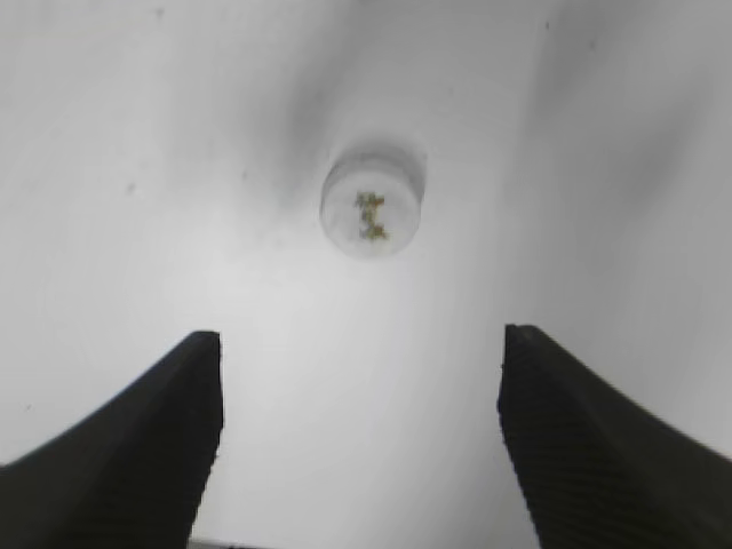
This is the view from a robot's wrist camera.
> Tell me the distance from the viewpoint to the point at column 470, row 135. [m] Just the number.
0.156
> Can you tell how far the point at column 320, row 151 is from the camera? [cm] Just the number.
15.9
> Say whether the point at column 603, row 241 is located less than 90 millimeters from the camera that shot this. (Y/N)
N
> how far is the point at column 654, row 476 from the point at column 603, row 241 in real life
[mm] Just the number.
112
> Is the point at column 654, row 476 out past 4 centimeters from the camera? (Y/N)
Y
